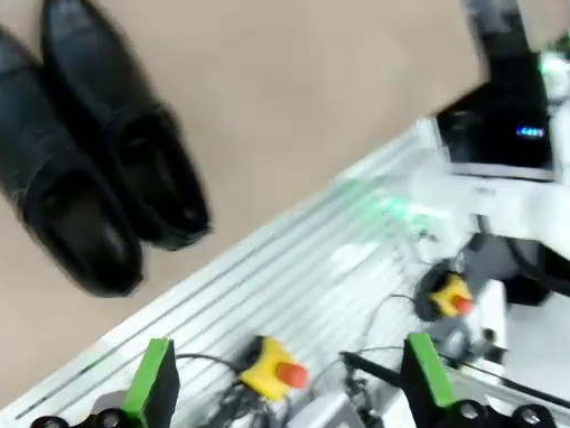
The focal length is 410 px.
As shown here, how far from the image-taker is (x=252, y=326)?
2.097 feet

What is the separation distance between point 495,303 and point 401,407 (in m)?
0.446

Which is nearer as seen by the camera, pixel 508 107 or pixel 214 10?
pixel 214 10

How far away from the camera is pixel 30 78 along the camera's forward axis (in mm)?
270

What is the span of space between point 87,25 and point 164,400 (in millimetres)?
315

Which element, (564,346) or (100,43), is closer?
(100,43)

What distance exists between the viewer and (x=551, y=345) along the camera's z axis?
2332 mm

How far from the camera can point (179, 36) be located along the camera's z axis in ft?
1.290

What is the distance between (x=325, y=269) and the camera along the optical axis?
724 millimetres

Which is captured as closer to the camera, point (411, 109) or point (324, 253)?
point (411, 109)

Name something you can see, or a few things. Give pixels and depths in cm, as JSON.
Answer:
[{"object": "bench", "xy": [304, 92], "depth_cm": 49.6}]

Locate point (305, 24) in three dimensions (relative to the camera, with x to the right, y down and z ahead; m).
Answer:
(0.025, -0.247, 0.490)

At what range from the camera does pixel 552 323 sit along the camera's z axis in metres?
2.482

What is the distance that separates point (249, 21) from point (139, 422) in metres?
0.447

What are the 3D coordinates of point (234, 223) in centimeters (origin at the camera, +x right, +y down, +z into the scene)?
(-5.6, 1.0, 45.2)

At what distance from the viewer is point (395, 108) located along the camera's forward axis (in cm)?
60.3

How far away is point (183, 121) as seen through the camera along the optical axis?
0.406 m

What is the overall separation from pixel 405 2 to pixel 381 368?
0.627 m
